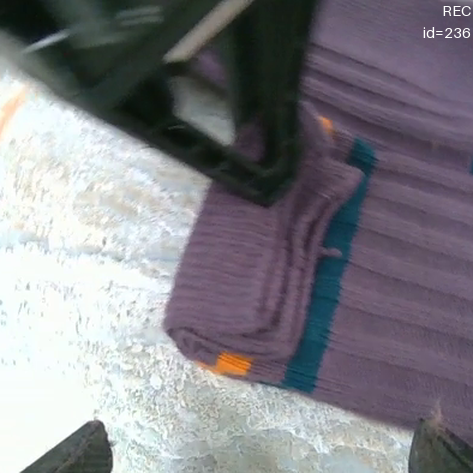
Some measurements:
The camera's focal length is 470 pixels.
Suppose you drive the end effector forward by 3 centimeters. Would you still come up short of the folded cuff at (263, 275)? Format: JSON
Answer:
{"value": true}
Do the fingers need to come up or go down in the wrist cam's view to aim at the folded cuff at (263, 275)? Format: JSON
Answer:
{"value": "up"}
